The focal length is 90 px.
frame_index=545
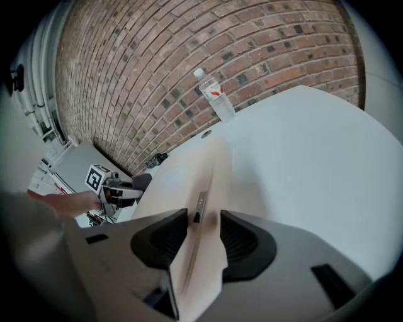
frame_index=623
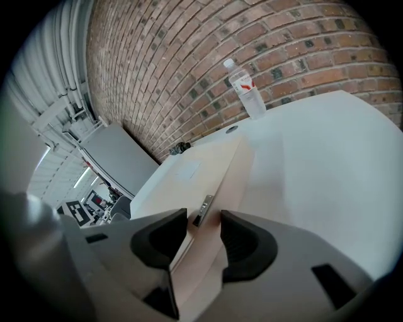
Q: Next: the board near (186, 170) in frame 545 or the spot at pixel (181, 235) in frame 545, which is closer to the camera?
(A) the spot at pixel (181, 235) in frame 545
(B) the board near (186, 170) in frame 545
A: (A)
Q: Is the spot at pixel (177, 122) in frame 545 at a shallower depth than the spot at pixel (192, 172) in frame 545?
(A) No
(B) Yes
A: (A)
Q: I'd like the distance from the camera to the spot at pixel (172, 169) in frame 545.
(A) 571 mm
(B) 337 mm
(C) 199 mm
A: (C)
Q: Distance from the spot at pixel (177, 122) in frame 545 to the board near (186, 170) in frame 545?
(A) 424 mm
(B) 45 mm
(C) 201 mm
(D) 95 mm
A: (A)
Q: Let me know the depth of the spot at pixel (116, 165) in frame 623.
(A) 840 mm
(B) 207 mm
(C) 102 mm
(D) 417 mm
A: (A)
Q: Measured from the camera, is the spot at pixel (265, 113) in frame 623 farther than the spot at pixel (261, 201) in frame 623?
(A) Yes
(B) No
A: (A)
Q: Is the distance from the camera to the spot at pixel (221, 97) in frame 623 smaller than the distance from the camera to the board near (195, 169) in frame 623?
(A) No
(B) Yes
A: (A)
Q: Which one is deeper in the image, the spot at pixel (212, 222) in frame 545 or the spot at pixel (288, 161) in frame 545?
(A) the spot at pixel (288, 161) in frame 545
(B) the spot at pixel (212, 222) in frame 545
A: (A)
